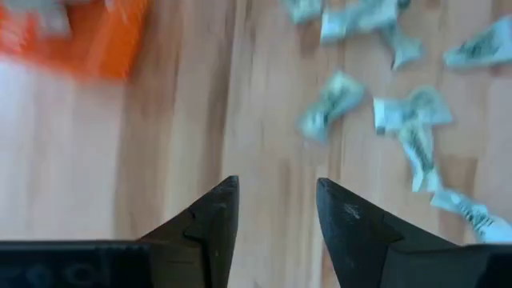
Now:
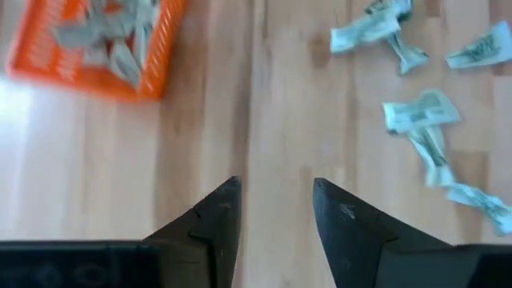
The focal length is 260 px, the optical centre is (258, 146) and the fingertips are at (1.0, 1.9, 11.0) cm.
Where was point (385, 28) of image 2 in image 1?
[380, 17]
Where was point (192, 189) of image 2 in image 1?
[159, 183]
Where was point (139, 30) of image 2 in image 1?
out of view
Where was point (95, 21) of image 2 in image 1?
out of view
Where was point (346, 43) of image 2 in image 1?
[338, 29]
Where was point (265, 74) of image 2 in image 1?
[246, 58]
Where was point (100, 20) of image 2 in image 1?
out of view
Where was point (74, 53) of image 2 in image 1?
[24, 15]
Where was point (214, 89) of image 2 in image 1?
[188, 71]
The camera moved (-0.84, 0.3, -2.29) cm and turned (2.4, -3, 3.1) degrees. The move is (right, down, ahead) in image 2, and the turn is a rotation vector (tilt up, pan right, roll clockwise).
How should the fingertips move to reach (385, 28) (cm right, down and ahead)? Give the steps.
Same point in image 1: (380, 17)
Lens distortion: small
Without the rotation = (380, 17) rotated by (-2.4, 3, -3.1) degrees = (387, 20)
Disparity in y = 20 - 28 = -8 px, too small to triangulate
Estimated depth: about 23.2 cm
Right of the camera: about 11.5 cm
Down from the camera: about -10.7 cm
Offset = (right, down, depth) - fingertips = (11.5, -10.7, 23.2) - (1.0, 1.9, 11.0) = (10.5, -12.6, 12.2) cm
If I closed now, would that point be between the fingertips? no
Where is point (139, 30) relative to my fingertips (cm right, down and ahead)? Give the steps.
Same point in image 1: out of view, so can't triangulate
Estimated depth: about 23.9 cm
Right of the camera = (x - centre x) * depth / focal length = (139 - 258) * 23.9 / 260 = -10.9 cm
Down from the camera = (y - centre y) * depth / focal length = (30 - 146) * 23.9 / 260 = -10.7 cm
Offset = (right, down, depth) - fingertips = (-10.9, -10.7, 23.9) - (1.0, 1.9, 11.0) = (-11.9, -12.6, 12.9) cm
If I closed now, would that point be between the fingertips? no
